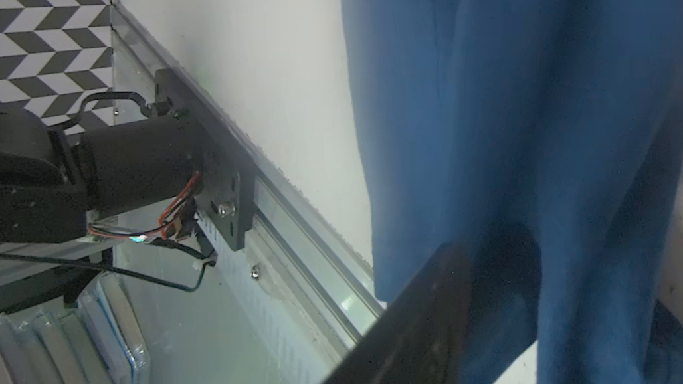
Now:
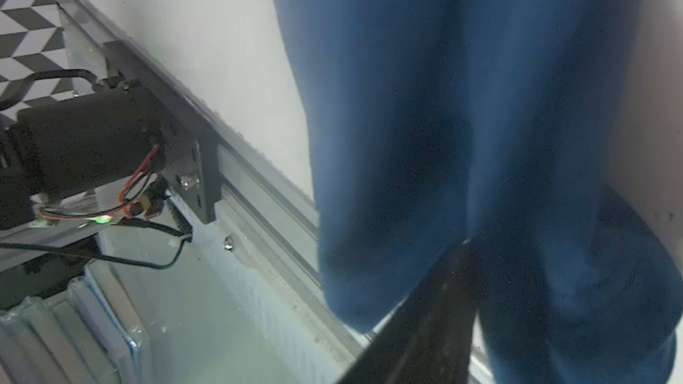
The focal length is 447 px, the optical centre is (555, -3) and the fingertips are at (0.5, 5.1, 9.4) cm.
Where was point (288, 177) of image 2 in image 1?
[324, 217]
